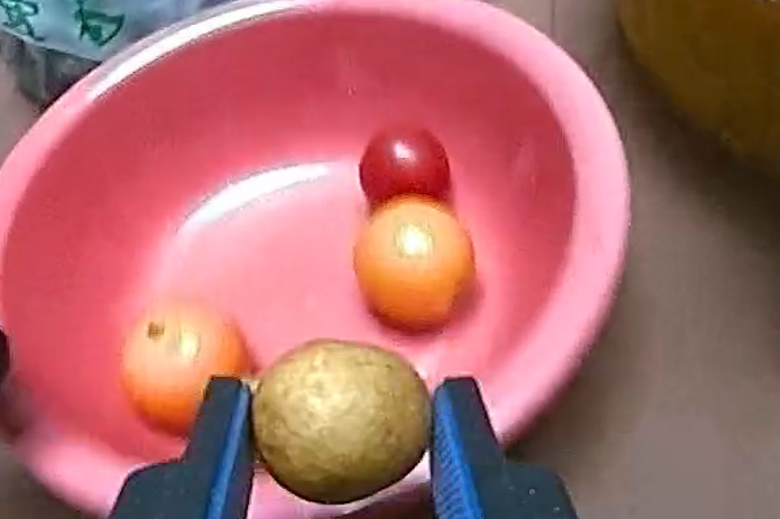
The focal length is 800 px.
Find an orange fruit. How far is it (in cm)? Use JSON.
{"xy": [414, 260], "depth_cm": 23.1}
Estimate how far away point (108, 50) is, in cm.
30.1
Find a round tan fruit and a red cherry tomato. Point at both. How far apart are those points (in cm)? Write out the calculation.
Round tan fruit: at (339, 429), depth ≈ 11.0 cm
Red cherry tomato: at (403, 164), depth ≈ 26.1 cm
Offset across the image ≈ 4.9 cm
Depth offset = 26.1 − 11.0 = 15.1 cm
Total distance = √(offset across the image² + depth offset²) = √(4.9² + 15.1²) = 15.9 cm
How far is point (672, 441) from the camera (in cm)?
20.4
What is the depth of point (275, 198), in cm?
29.5
